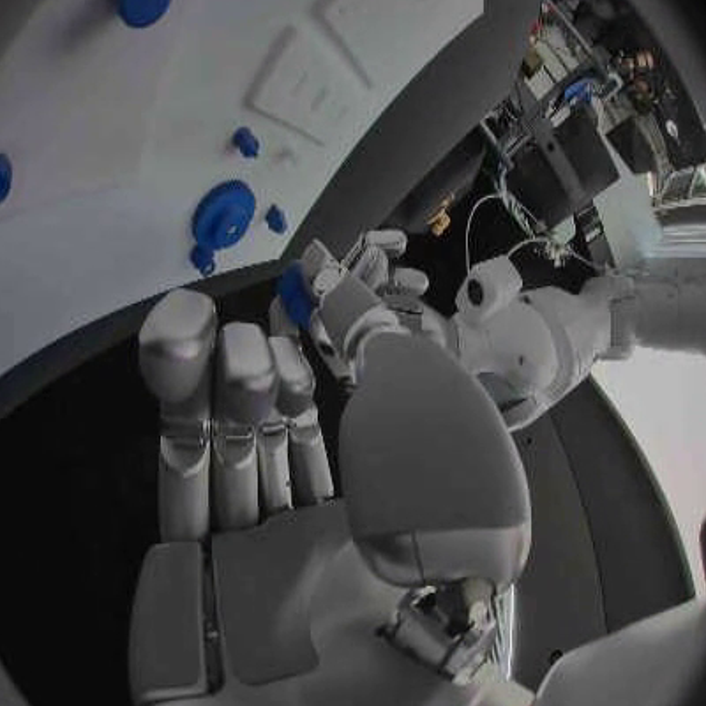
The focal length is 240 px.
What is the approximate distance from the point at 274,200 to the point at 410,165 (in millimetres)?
345

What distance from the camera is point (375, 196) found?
0.458 m

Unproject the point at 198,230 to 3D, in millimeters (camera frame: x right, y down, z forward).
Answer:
(-122, -81, 157)

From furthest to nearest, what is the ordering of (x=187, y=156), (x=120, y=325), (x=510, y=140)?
(x=510, y=140) → (x=120, y=325) → (x=187, y=156)

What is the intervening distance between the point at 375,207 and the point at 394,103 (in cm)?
29.0

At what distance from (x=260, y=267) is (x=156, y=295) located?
0.174 metres

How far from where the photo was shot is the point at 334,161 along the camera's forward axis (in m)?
0.246

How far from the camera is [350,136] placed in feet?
0.734

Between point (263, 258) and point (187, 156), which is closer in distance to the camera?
point (187, 156)

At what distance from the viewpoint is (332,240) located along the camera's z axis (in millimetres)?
499

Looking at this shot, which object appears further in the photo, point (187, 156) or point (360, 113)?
point (360, 113)

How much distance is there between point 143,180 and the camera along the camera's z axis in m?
0.095

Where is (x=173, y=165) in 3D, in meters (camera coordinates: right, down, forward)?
(-0.110, -0.098, 0.106)

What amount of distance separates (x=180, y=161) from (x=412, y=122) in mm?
324

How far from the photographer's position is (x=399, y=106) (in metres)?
0.239

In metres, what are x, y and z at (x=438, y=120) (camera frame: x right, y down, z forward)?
(0.157, -0.327, 0.336)

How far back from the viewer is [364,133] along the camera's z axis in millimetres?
235

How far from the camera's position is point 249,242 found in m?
0.253

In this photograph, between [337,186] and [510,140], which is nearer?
[337,186]

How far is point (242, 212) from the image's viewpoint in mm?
178

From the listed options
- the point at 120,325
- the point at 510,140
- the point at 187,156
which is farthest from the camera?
the point at 510,140

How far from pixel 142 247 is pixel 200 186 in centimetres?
5.9

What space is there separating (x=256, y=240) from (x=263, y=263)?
0.076 meters
